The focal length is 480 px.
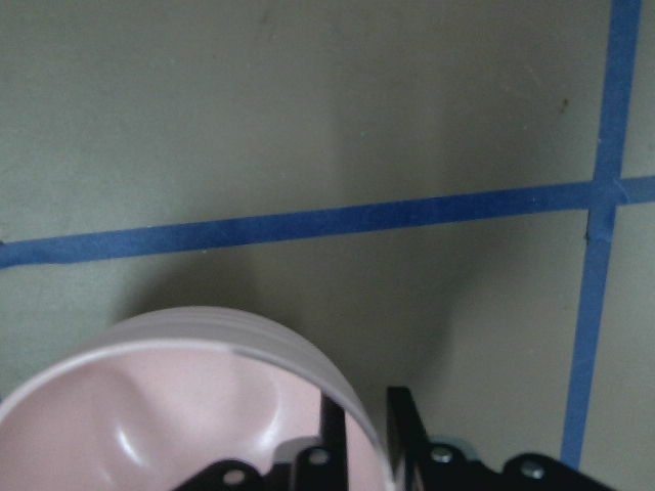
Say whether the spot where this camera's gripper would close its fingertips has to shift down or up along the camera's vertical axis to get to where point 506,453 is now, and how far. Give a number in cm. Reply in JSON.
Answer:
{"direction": "down", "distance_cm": 3.2}

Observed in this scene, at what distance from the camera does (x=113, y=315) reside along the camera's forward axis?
0.561 feet

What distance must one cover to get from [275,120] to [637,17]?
118mm

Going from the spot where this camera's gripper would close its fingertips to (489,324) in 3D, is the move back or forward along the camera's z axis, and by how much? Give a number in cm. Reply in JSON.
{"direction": "forward", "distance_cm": 2.3}

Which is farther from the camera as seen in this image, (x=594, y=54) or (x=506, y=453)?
(x=506, y=453)

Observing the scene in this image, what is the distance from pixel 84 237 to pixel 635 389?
22.4 centimetres

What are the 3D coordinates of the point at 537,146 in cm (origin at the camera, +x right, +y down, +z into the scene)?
(7.1, -3.4, 16.1)

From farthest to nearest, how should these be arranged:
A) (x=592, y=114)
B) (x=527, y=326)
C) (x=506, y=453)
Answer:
(x=506, y=453) → (x=527, y=326) → (x=592, y=114)

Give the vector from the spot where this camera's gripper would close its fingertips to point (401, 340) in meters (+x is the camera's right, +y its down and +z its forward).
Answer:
(0.016, -0.022, 0.022)

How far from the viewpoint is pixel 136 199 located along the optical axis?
15.7 cm

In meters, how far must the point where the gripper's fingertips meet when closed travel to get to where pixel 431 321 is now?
0.045

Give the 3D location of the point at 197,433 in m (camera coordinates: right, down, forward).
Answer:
(-0.050, 0.070, 0.179)

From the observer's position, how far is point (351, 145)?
156 mm

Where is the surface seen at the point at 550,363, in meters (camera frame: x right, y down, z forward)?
(0.089, 0.047, 0.192)

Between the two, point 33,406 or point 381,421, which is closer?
point 33,406

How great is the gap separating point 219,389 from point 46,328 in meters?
0.066

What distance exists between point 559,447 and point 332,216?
0.147 metres

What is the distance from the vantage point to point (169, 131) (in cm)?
15.0

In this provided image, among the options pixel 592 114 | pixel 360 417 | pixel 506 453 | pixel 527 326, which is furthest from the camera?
pixel 506 453

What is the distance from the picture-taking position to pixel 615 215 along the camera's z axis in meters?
0.171

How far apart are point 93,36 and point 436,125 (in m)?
0.108

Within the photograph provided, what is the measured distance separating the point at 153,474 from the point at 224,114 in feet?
0.434

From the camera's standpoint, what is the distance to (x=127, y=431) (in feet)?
0.554

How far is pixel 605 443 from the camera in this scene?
0.684 feet

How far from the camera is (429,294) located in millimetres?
177

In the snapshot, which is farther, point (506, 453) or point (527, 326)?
point (506, 453)

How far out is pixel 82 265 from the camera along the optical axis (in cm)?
16.3
